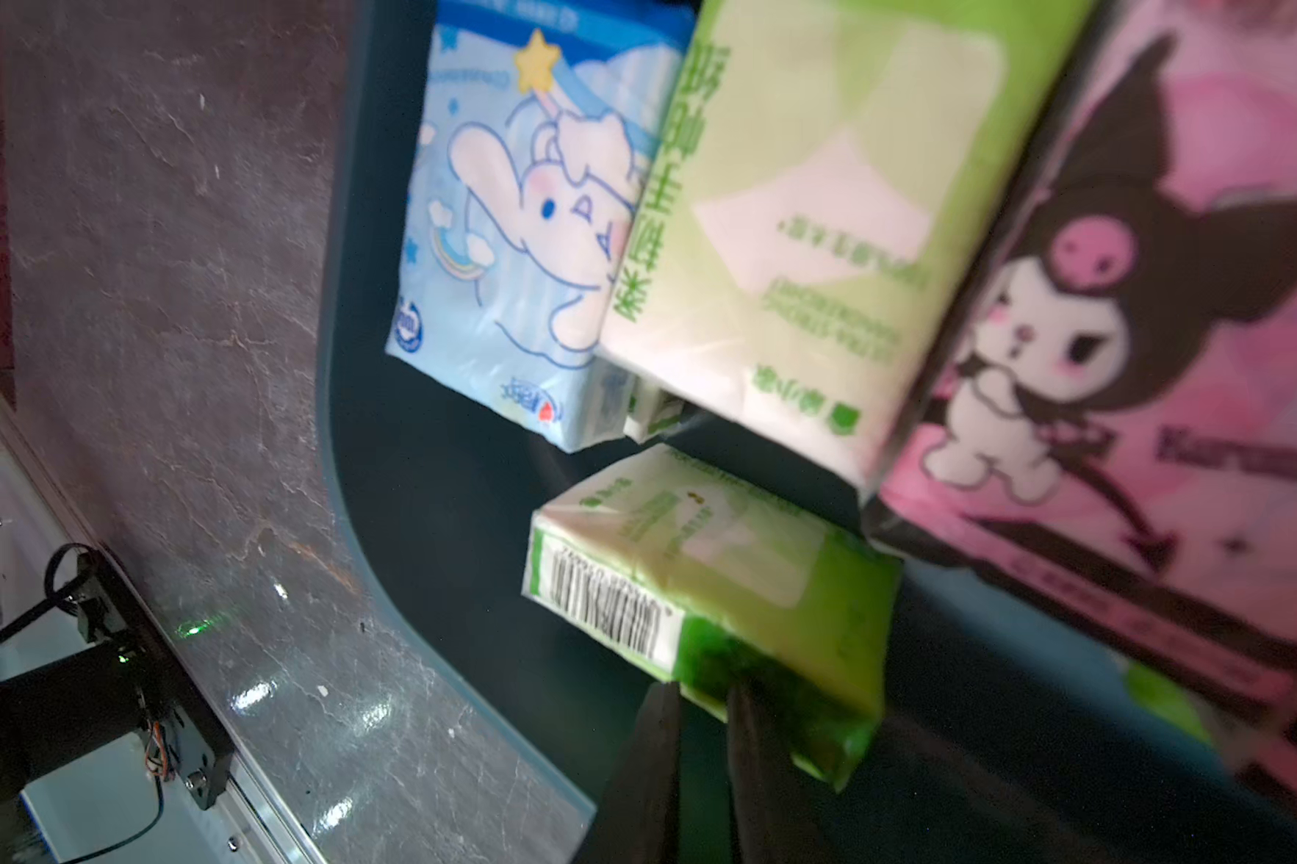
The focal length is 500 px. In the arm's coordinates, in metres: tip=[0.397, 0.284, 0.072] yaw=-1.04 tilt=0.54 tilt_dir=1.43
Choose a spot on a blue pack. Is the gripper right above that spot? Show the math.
Blue pack: at (551, 81)
Where the gripper would land: (703, 708)
Gap right in the picture ≈ -0.023 m
Gap up in the picture ≈ 0.105 m
Picture right, in the arm's axes = (cos(yaw), sin(yaw)) = (cos(-1.04), sin(-1.04)) = (0.506, -0.862)
Picture up, in the arm's axes = (-sin(yaw), cos(yaw)) = (0.862, 0.506)
Move = gap right * picture right + gap up * picture up = -0.023 * (0.506, -0.862) + 0.105 * (0.862, 0.506) = (0.079, 0.073) m
New position = tip + move = (0.397, 0.284) + (0.079, 0.073) = (0.476, 0.357) m
Length of the move = sqrt(0.079^2 + 0.073^2) = 0.108 m
Lined up (within 0.02 m)? 0.108 >= 0.02, so no
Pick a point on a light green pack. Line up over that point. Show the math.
Light green pack: at (702, 577)
Where the gripper would land: (703, 708)
Gap right in the picture ≈ -0.002 m
Gap up in the picture ≈ 0.023 m
Picture right, in the arm's axes = (cos(yaw), sin(yaw)) = (cos(-1.04), sin(-1.04)) = (0.506, -0.862)
Picture up, in the arm's axes = (-sin(yaw), cos(yaw)) = (0.862, 0.506)
Move = gap right * picture right + gap up * picture up = -0.002 * (0.506, -0.862) + 0.023 * (0.862, 0.506) = (0.019, 0.013) m
New position = tip + move = (0.397, 0.284) + (0.019, 0.013) = (0.416, 0.297) m
Length of the move = sqrt(0.019^2 + 0.013^2) = 0.023 m
Already lined up (within 0.02 m)? 0.023 >= 0.02, so no
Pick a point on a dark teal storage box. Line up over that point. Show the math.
Dark teal storage box: at (1011, 732)
Where the gripper would land: (703, 708)
Gap right in the picture ≈ 0.060 m
Gap up in the picture ≈ -0.021 m
Picture right, in the arm's axes = (cos(yaw), sin(yaw)) = (cos(-1.04), sin(-1.04)) = (0.506, -0.862)
Picture up, in the arm's axes = (-sin(yaw), cos(yaw)) = (0.862, 0.506)
Move = gap right * picture right + gap up * picture up = 0.060 * (0.506, -0.862) + (-0.021) * (0.862, 0.506) = (0.012, -0.062) m
New position = tip + move = (0.397, 0.284) + (0.012, -0.062) = (0.409, 0.222) m
Length of the move = sqrt(0.012^2 + (-0.062)^2) = 0.063 m
Already lined up (within 0.02 m)? 0.063 >= 0.02, so no
